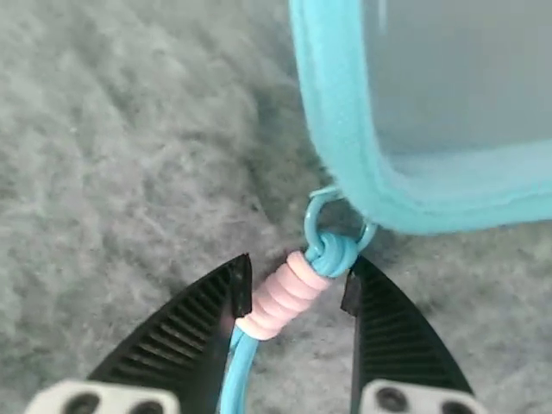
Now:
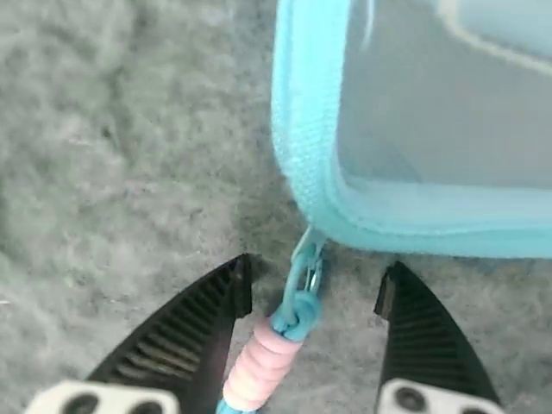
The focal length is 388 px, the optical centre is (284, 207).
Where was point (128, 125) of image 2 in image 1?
[262, 191]
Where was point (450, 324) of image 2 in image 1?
on the gripper
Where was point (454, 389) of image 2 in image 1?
on the gripper
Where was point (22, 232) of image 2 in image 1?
hidden
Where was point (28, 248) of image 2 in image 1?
hidden
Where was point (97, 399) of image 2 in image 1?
on the gripper
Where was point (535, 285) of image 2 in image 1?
out of view
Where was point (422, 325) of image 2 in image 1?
on the gripper
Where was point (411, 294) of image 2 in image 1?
on the gripper
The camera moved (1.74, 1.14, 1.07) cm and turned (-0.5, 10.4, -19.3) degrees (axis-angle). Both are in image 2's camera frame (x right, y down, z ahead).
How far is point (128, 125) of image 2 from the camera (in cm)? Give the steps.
In image 1: (262, 191)
Lens distortion: small
Without the rotation = (262, 191) rotated by (0.5, -10.4, 19.3) degrees = (199, 169)
Shift in x = 199 − 128 = 71 px
Pixels from centre = 199 − 284 = -85 px
Depth = (focal length × move right − pixels from centre × move ahead) ÷ shift = (388 × 1.74 − (-85) × 1.07) ÷ 71 = (675.12 − (-90.95)) ÷ 71 = 766.07 ÷ 71 = 10.8 cm
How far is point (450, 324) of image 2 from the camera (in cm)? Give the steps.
In image 1: it moves with the camera, so can't triangulate
Depth by eye ≈ 9.8 cm
